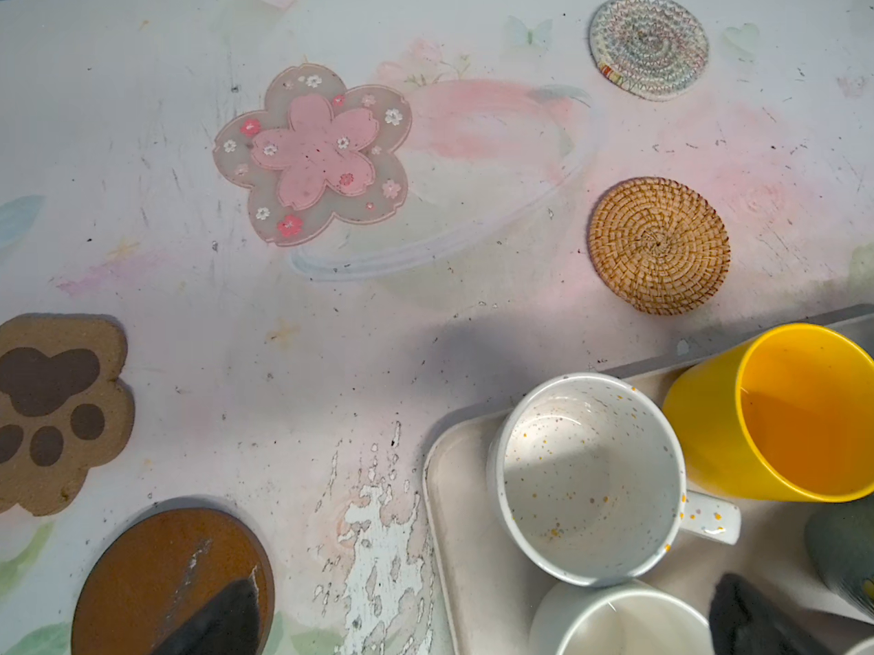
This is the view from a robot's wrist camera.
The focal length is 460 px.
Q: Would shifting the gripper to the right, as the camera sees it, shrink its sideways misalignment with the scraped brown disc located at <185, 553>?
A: No
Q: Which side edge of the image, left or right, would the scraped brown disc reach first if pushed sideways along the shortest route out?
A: Left
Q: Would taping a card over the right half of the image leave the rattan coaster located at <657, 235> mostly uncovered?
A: No
